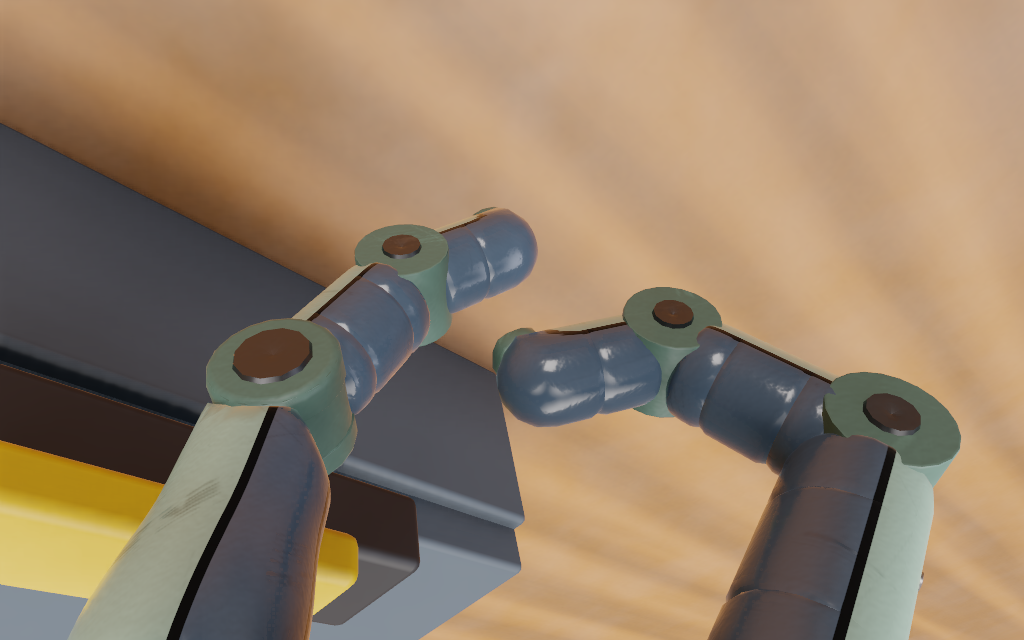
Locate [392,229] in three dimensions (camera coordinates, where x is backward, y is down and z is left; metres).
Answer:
(-0.082, -0.011, 0.015)

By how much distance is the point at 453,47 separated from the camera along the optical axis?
0.504 ft

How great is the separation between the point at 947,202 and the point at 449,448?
18.1 cm

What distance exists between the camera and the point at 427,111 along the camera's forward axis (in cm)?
16.3

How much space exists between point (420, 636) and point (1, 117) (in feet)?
0.581

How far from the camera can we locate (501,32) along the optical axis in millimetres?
153

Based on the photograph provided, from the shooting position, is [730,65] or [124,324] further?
[730,65]

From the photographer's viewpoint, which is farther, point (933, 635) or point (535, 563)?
point (933, 635)

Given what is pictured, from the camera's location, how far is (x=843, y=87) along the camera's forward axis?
0.179m

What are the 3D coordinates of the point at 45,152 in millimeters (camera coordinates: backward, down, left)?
(-151, -39, 108)

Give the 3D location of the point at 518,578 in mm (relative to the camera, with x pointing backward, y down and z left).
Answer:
(-353, 140, -4)

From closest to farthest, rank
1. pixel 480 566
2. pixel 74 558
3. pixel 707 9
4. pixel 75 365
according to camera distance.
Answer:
pixel 74 558, pixel 75 365, pixel 707 9, pixel 480 566

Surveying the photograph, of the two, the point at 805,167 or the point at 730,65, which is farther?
the point at 805,167

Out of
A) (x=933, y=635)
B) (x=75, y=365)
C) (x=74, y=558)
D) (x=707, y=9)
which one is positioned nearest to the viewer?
(x=74, y=558)

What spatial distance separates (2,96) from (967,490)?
462mm

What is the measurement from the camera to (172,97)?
15.1 cm

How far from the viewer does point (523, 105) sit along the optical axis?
16.7 cm

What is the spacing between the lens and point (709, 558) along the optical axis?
0.378 meters

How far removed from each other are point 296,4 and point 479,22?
0.132 ft

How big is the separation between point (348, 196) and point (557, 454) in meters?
0.150

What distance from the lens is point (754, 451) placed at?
0.212ft

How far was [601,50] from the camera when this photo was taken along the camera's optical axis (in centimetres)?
16.0

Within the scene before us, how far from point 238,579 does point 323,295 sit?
34 mm
